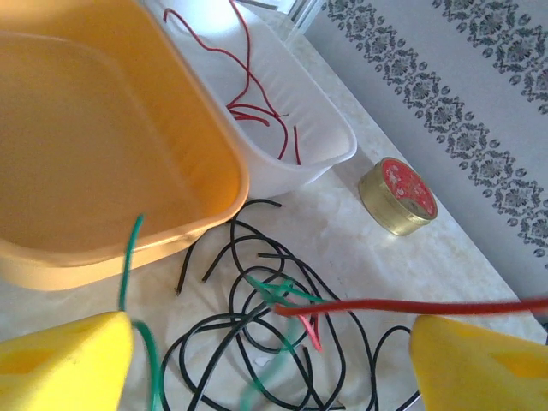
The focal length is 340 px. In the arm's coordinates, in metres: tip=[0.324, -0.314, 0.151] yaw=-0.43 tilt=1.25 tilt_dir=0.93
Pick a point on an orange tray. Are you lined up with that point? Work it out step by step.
Orange tray: pixel (95, 138)
Going straight down, the gripper lands: below the image
Error right in the image: about -0.083 m
Error up in the image: about 0.176 m
Image right, in the arm's axes = (cos(yaw), sin(yaw)) = (cos(-0.43), sin(-0.43)) = (0.909, -0.417)
Image up, in the arm's axes = (-sin(yaw), cos(yaw)) = (0.417, 0.909)
Move = error right * image right + error up * image up = -0.083 * (0.909, -0.417) + 0.176 * (0.417, 0.909) = (-0.002, 0.195) m
New position = tip + move = (0.324, -0.314) + (-0.002, 0.195) = (0.322, -0.119) m
Length of the move = sqrt((-0.002)^2 + 0.195^2) = 0.195 m
Lined up (within 0.02 m)? 0.195 >= 0.02, so no
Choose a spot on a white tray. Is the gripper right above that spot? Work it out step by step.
White tray: pixel (330, 128)
Going straight down, the gripper lands: below the image
Error right in the image: about 0.122 m
Error up in the image: about 0.279 m
Image right, in the arm's axes = (cos(yaw), sin(yaw)) = (cos(-0.43), sin(-0.43)) = (0.909, -0.417)
Image up, in the arm's axes = (-sin(yaw), cos(yaw)) = (0.417, 0.909)
Move = error right * image right + error up * image up = 0.122 * (0.909, -0.417) + 0.279 * (0.417, 0.909) = (0.227, 0.203) m
New position = tip + move = (0.324, -0.314) + (0.227, 0.203) = (0.551, -0.111) m
Length of the move = sqrt(0.227^2 + 0.203^2) = 0.305 m
Lined up (within 0.02 m)? 0.305 >= 0.02, so no
